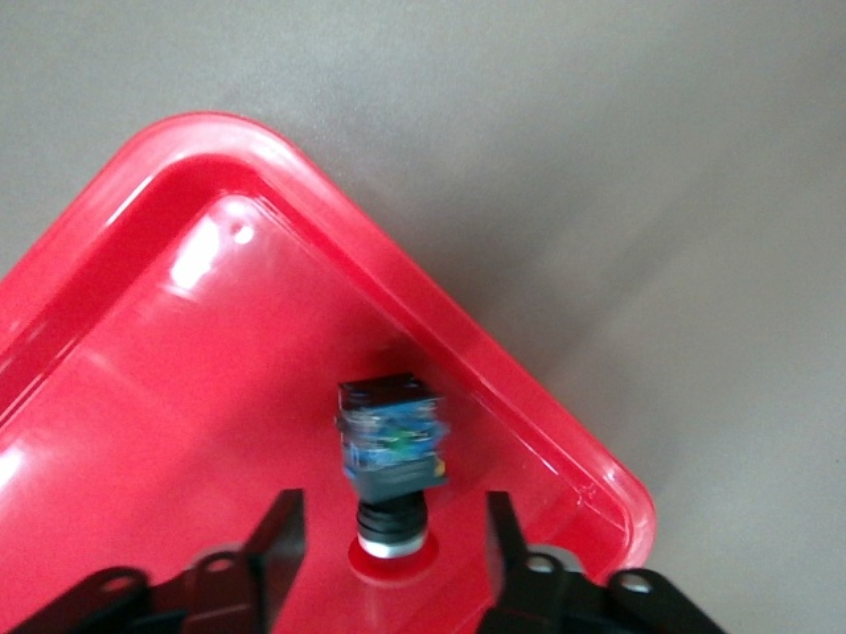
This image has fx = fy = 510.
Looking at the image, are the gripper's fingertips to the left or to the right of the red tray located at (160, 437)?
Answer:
right
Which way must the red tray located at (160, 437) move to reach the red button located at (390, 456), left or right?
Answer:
right
